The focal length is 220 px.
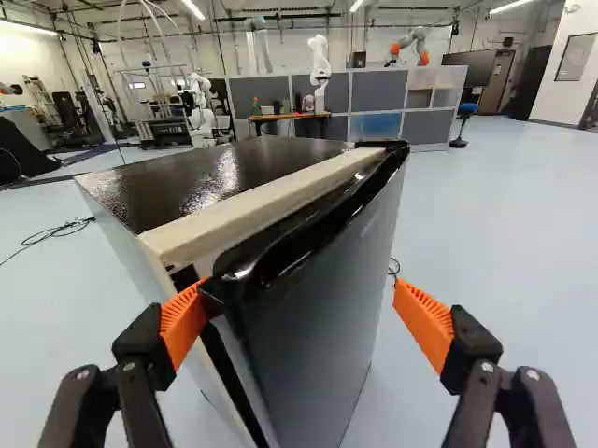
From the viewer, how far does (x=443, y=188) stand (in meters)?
2.430

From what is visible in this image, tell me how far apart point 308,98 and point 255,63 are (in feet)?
3.588

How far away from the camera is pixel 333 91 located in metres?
3.245

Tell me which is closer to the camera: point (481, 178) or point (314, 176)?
point (314, 176)

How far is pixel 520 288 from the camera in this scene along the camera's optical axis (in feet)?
3.806

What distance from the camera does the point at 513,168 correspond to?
2.890 metres

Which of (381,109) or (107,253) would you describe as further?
(381,109)

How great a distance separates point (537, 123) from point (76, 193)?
32.336 feet

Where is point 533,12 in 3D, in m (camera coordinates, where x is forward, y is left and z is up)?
(5.239, -5.787, 5.688)

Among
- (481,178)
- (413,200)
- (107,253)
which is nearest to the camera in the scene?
(107,253)

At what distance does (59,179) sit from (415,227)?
5.088m

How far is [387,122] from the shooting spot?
3.606 metres

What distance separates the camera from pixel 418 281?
1.242 meters

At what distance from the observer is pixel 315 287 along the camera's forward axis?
0.748 ft

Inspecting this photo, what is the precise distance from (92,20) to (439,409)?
947.4 cm

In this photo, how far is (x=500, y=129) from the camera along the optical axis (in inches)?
214.71

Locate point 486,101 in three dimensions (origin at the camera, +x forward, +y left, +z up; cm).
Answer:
(659.2, -538.6, 401.9)

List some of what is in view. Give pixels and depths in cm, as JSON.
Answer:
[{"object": "fridge door", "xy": [313, 322], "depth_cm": 25.2}]
